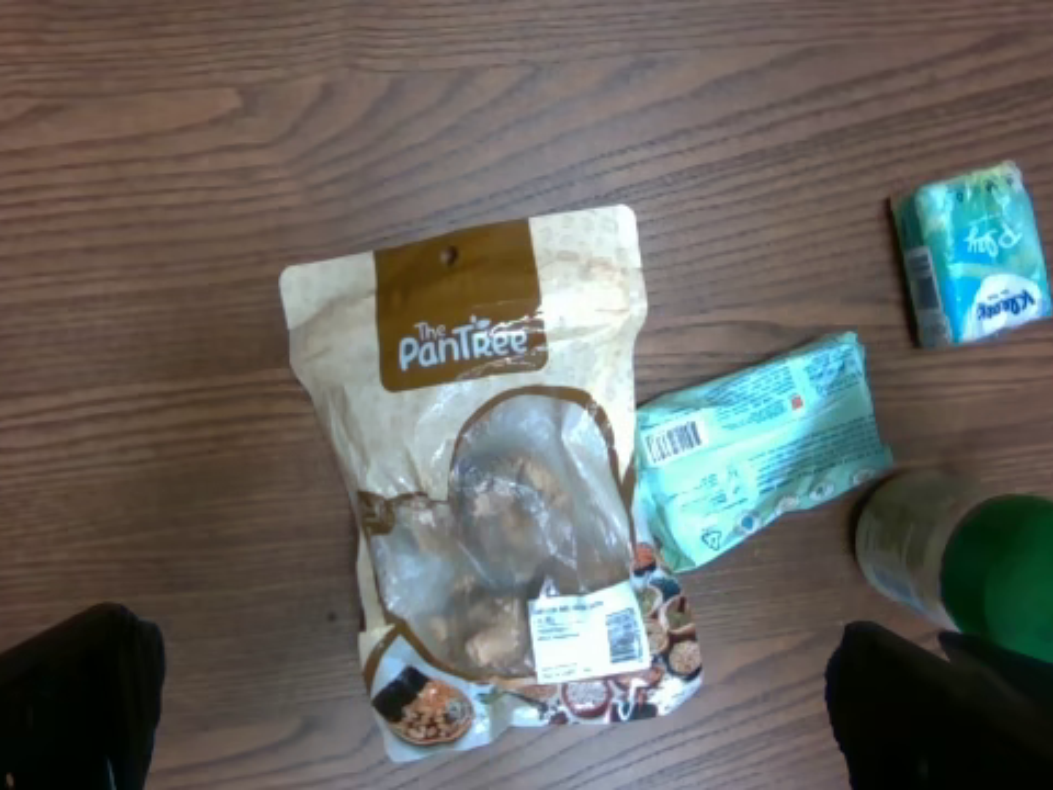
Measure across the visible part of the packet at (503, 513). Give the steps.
Actual span ≈ 21.4 cm
Opposite edges: (453, 234), (541, 724)
Span in the image = sqrt((541 - 453)^2 + (724 - 234)^2) = 498 px
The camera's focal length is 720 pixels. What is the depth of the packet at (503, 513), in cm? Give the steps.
Depth = focal length * actual span / span in the image = 720 * 21.4 / 498 = 30.9 cm
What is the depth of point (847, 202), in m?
0.341
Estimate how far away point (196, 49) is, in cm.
30.5
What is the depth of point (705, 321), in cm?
33.7
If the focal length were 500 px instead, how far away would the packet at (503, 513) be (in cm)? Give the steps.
Depth = focal length * actual span / span in the image = 500 * 21.4 / 498 = 21.5 cm
